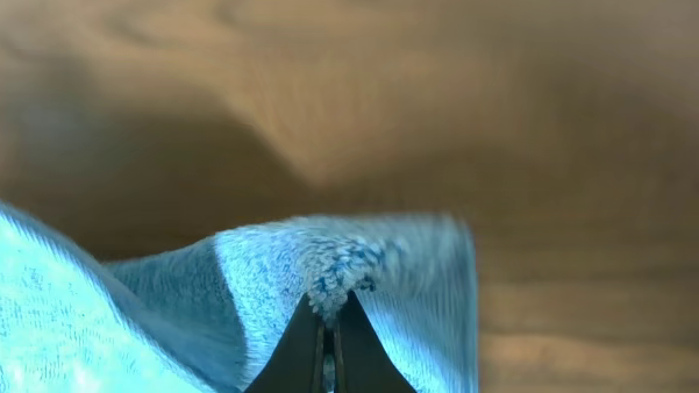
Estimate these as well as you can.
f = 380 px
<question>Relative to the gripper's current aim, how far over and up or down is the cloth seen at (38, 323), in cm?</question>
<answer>left: 14.6 cm, down: 7.4 cm</answer>
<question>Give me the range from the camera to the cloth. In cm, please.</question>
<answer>approximately 19.1 cm</answer>
